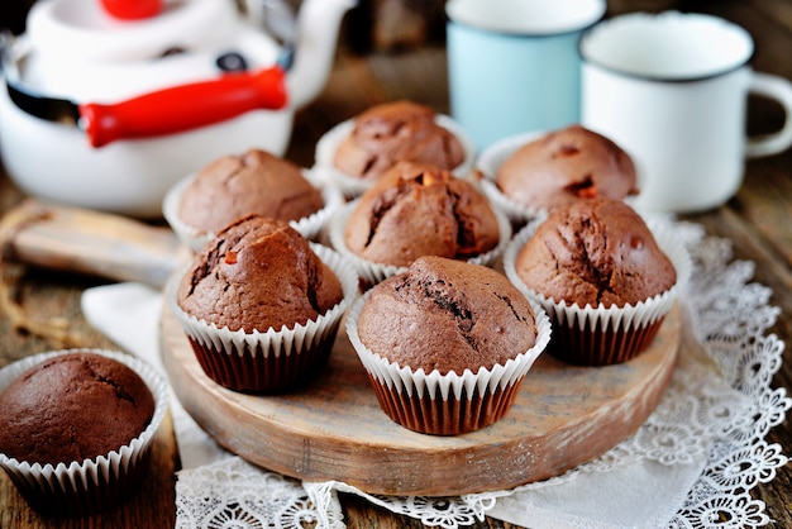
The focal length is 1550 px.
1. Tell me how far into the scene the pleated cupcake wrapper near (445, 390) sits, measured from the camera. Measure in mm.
574
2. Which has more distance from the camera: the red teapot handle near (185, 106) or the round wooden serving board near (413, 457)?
red teapot handle
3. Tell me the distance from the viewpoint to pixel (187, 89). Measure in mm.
744
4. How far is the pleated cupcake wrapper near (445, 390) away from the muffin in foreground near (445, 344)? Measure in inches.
0.7
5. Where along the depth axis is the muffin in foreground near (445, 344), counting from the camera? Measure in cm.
57.3
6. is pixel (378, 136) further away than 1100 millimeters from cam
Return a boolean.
False
